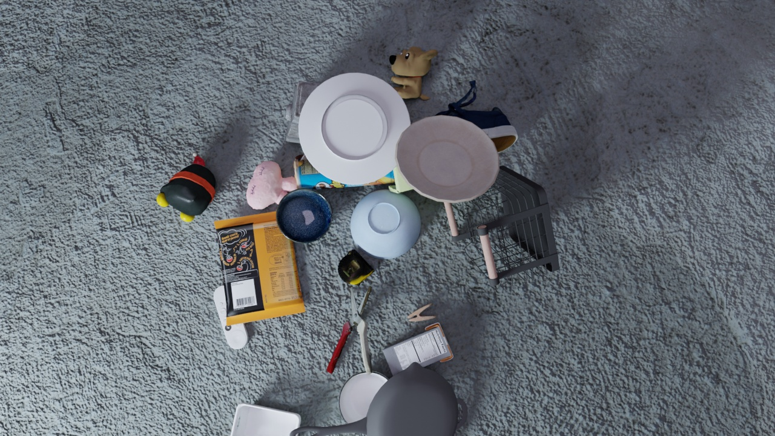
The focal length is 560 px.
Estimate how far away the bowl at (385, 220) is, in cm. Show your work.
Opposite edges: (349, 224), (421, 224)
True size: about 14.6 cm
Size in pixels = 421 - 349 = 72 px
Depth = focal length * true size / size in pixels = 560 * 14.6 / 72 = 113.6 cm
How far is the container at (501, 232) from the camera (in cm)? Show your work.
Opposite edges: (502, 165), (502, 279)
True size: about 21.2 cm
Size in pixels = 279 - 165 = 114 px
Depth = focal length * true size / size in pixels = 560 * 21.2 / 114 = 104.1 cm
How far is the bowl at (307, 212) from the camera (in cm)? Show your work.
Opposite edges: (276, 215), (331, 215)
True size: about 11.5 cm
Size in pixels = 331 - 276 = 55 px
Depth = focal length * true size / size in pixels = 560 * 11.5 / 55 = 117.1 cm
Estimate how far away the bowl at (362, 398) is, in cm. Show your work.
Opposite edges: (375, 372), (346, 423)
True size: about 11.5 cm
Size in pixels = sqrt((375 - 346)^2 + (423 - 372)^2) = 59 px
Depth = focal length * true size / size in pixels = 560 * 11.5 / 59 = 109.2 cm
